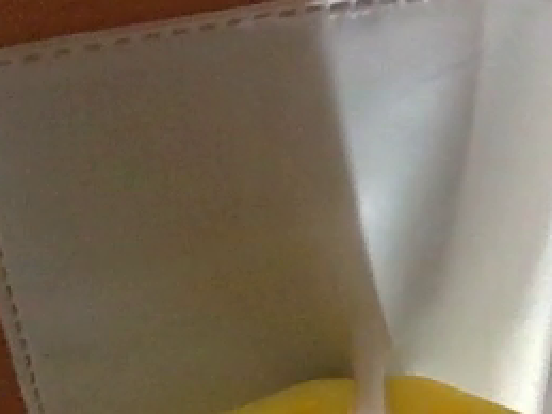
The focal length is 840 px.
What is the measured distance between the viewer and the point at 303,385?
0.088 m

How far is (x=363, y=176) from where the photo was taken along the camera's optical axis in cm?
7.8

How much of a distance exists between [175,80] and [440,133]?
2.5 centimetres

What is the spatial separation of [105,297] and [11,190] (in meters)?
0.014

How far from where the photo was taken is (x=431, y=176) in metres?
0.079

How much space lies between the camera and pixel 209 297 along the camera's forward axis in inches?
3.24

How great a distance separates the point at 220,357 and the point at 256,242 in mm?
14

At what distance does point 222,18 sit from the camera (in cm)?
6.8

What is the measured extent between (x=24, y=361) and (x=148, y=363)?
0.011 meters

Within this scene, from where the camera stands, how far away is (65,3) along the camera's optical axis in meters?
0.065

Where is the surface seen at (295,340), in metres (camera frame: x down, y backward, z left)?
(0.013, -0.087, -0.002)

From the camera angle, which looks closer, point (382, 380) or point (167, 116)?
point (167, 116)

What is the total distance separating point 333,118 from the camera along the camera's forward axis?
0.074 meters

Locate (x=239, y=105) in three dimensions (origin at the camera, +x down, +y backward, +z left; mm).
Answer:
(-9, -72, 3)

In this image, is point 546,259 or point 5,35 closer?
point 5,35

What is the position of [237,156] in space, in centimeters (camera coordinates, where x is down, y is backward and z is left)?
(-0.5, -7.5, 0.3)

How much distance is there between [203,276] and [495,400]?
38mm

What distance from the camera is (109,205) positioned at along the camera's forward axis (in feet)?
0.247

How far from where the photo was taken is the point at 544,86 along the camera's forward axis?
0.076 m
